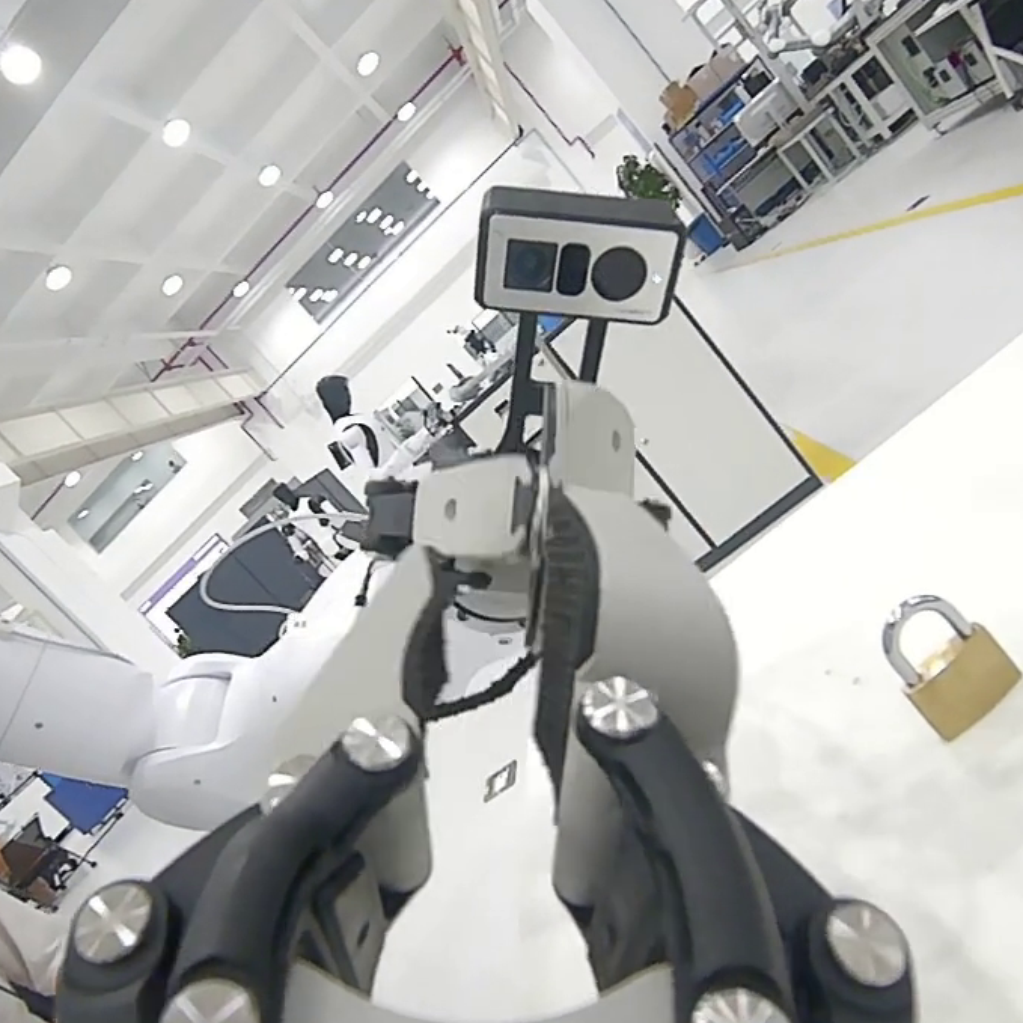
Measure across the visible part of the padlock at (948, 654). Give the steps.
Real span ≈ 4.3 cm
Edges: (905, 691), (981, 627)
Span in pixels = sqrt((981 - 905)^2 + (691 - 627)^2) = 99 px
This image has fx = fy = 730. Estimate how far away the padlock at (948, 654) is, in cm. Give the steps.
Distance = focal length * real span / span in pixels = 730 * 4.3 / 99 = 31.7 cm
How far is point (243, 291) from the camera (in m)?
6.135
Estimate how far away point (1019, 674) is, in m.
0.309
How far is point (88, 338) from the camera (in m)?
5.580
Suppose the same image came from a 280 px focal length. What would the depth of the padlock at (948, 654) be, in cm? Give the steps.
Distance = focal length * real span / span in pixels = 280 * 4.3 / 99 = 12.2 cm
